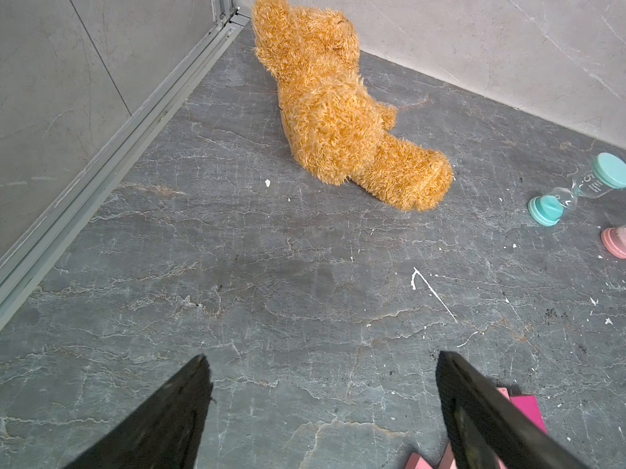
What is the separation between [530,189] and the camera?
1.236 ft

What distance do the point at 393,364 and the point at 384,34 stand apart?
49.7 cm

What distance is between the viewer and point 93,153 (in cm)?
36.8

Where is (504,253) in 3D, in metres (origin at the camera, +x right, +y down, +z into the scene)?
(0.247, 0.023, 0.323)

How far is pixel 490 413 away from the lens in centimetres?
6.4

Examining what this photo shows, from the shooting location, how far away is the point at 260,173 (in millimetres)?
332

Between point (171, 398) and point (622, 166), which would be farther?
point (622, 166)

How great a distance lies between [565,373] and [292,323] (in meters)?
0.30

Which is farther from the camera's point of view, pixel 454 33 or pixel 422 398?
pixel 454 33

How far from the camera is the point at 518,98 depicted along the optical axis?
463 millimetres

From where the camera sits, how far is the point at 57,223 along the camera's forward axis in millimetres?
304

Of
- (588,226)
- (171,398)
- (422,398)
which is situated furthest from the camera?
(588,226)

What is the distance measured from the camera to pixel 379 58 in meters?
0.47

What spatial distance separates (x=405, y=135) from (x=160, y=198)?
0.34 m

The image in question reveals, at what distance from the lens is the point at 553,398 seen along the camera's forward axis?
0.849 ft

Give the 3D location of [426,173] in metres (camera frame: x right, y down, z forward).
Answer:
(0.117, -0.059, 0.260)

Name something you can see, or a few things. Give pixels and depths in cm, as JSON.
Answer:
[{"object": "table", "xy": [276, 283], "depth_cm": 27.7}]

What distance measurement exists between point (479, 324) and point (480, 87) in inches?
16.56
